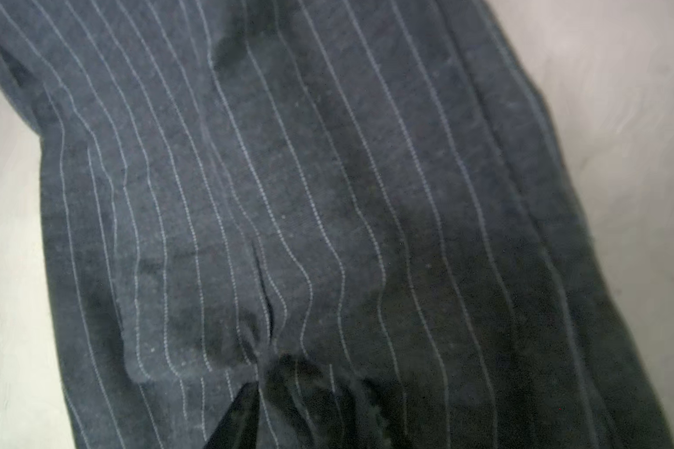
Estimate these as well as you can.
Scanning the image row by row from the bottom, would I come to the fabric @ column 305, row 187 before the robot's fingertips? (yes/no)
no

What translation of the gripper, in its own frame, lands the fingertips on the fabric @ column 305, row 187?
0.001 m to the right, then 0.059 m up, then 0.025 m forward

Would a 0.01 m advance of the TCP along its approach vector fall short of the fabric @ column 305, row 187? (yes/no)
yes

